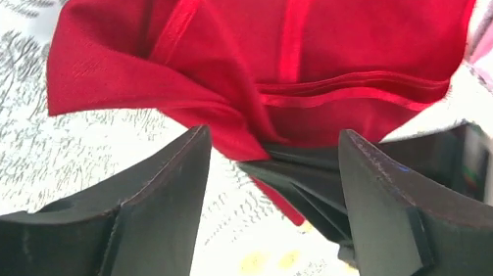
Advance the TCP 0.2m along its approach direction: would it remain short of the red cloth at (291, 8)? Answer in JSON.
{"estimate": false}
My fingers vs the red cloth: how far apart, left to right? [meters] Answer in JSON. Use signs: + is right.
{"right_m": 0.01}
